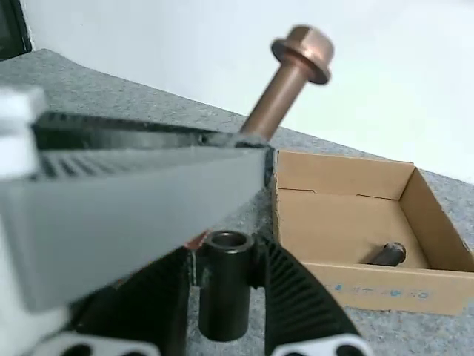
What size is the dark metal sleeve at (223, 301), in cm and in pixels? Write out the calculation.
Physical size ≈ 3.8 cm
Edges: (220, 340), (229, 232)
Apparent size = √((229 - 220)² + (340 - 232)²) = 108 px
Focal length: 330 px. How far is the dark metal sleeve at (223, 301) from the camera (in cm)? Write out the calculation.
Distance = focal length · physical size / apparent size = 330 · 3.8 / 108 = 11.6 cm
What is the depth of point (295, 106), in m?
0.493
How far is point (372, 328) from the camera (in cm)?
26.0
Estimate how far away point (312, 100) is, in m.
0.477
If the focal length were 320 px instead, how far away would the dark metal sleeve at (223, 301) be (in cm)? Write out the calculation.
Distance = focal length · physical size / apparent size = 320 · 3.8 / 108 = 11.3 cm
